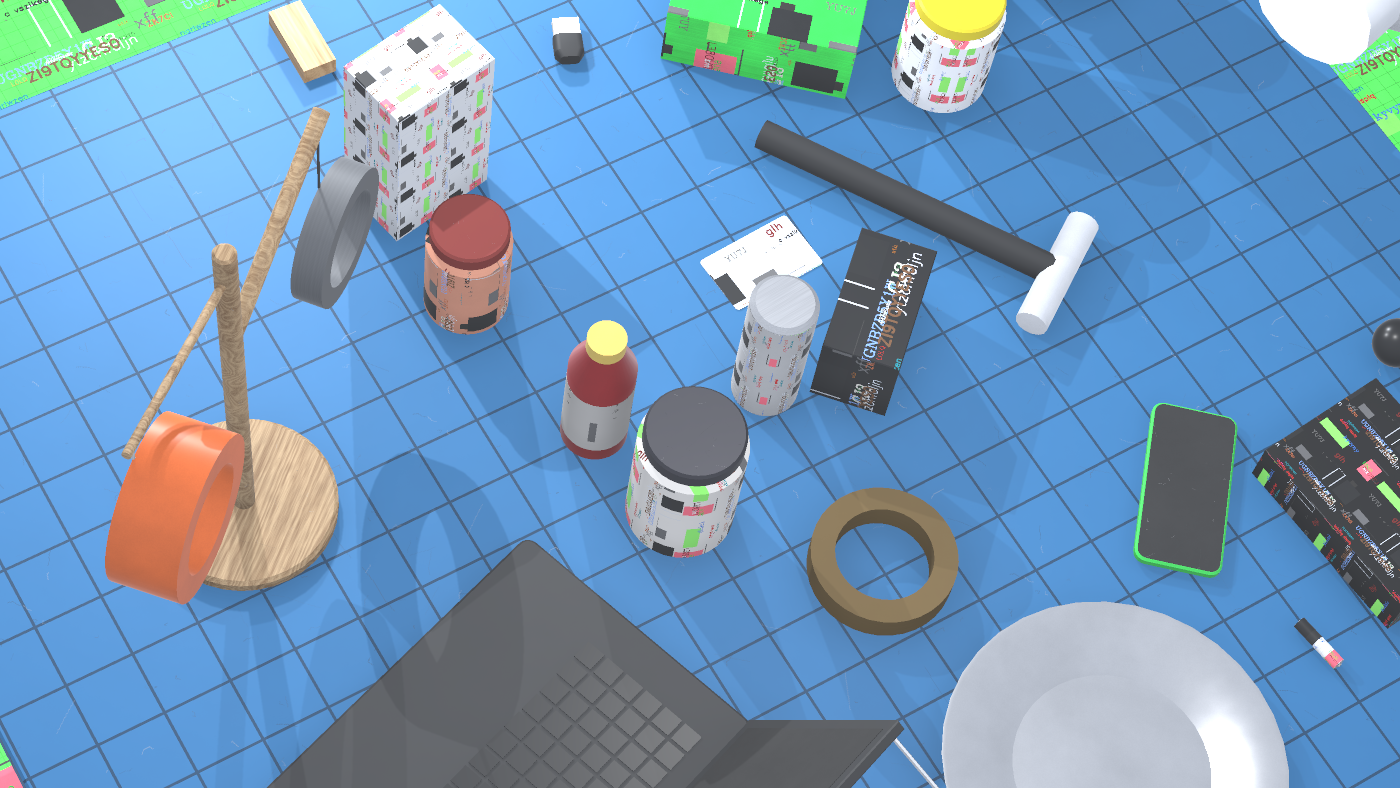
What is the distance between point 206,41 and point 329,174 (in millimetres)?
362

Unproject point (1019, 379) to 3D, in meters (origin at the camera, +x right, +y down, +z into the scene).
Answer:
(0.254, -0.012, 2.286)

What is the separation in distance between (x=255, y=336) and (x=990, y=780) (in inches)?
26.01

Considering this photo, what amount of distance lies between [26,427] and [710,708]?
561mm

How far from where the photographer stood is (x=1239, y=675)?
85.08 inches

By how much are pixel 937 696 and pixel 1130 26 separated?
2.164ft

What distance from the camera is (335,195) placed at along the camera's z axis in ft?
6.714

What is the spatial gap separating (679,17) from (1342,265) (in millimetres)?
584

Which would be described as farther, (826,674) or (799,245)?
(799,245)

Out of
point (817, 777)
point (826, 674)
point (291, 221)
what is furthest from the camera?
point (291, 221)

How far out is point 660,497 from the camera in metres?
2.099

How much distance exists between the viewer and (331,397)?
2215mm

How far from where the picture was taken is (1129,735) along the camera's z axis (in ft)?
7.025

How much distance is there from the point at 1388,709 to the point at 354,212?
0.865 metres

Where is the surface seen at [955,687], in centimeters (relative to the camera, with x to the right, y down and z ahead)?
(19.0, 21.8, 213.2)

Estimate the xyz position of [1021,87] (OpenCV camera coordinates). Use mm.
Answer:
(271, -259, 2425)

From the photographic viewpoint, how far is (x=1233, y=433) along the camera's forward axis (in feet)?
7.455

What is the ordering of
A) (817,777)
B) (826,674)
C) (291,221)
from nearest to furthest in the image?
(817,777) < (826,674) < (291,221)

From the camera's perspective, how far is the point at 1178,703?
2.157m

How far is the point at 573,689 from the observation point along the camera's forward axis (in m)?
2.105

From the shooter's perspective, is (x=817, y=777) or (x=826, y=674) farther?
(x=826, y=674)

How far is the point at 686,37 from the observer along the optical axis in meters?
2.369
